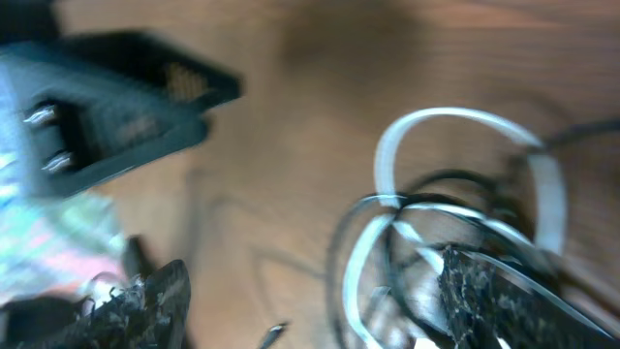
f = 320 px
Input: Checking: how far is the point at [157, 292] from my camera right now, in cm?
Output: 7.4
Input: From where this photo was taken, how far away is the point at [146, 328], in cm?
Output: 6.9
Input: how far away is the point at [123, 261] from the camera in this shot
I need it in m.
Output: 0.574
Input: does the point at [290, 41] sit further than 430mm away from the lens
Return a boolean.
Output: false
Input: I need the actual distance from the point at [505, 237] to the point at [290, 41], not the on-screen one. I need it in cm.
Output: 25.5
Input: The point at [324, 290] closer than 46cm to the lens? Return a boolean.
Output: true
